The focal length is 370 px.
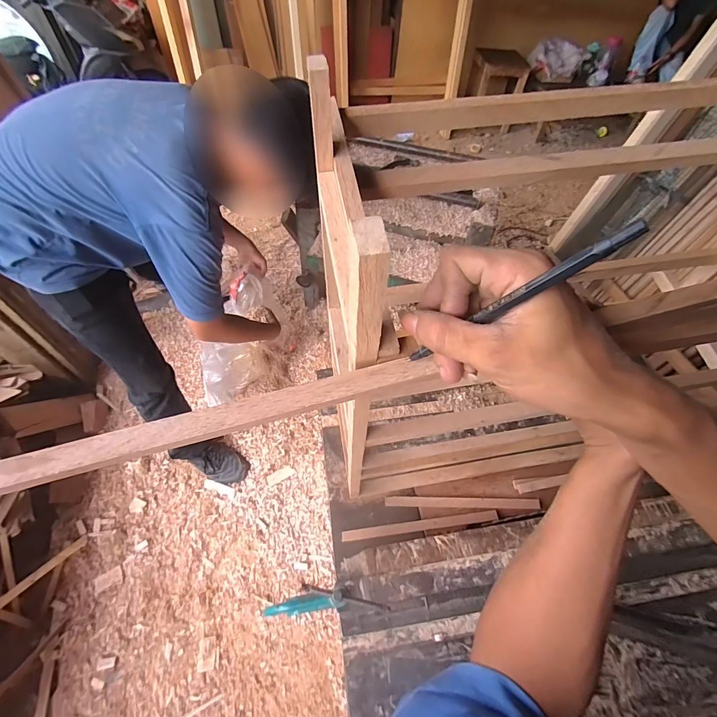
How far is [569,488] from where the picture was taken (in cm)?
26.5

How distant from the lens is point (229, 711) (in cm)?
111.2

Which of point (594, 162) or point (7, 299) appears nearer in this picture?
point (594, 162)

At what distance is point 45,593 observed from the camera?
4.105 feet

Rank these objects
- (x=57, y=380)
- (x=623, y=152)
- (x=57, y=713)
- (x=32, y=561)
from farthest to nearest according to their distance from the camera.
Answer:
1. (x=57, y=380)
2. (x=32, y=561)
3. (x=57, y=713)
4. (x=623, y=152)

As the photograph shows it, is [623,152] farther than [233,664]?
No

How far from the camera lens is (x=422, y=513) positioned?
28.08 inches

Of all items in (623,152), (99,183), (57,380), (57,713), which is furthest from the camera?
(57,380)

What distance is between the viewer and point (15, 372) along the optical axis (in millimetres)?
1525

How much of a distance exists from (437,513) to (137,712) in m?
1.126

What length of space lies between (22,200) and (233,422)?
838 millimetres

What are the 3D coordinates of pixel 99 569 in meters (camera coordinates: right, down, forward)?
(-0.864, 0.698, 1.286)

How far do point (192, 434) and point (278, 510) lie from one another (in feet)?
3.974

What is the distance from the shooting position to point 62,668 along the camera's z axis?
1.169 metres

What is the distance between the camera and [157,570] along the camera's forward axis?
50.88 inches

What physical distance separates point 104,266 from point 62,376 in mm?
953

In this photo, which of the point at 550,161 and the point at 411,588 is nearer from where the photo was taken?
the point at 550,161

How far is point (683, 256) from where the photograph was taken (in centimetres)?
58.6

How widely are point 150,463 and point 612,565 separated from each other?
5.047ft

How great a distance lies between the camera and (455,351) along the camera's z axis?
0.635ft

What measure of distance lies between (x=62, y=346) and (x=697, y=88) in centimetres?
192.6

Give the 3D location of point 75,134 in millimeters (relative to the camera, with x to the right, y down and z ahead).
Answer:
(-512, -409, 653)

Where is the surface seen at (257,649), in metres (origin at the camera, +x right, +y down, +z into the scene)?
(-0.305, 0.872, 1.173)
